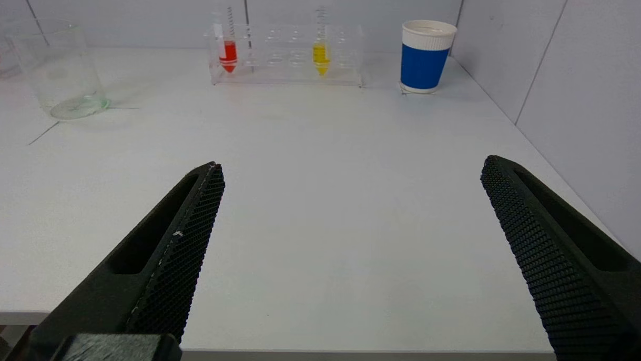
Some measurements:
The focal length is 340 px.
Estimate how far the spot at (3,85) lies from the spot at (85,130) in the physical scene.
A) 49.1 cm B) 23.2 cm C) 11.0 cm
B
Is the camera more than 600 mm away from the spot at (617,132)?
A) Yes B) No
B
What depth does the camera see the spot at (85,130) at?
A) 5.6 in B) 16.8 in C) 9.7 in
B
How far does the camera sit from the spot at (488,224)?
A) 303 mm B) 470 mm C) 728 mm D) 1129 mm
A
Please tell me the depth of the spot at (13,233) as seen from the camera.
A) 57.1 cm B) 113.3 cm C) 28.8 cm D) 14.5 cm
C
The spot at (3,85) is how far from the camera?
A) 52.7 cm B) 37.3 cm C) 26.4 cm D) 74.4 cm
A
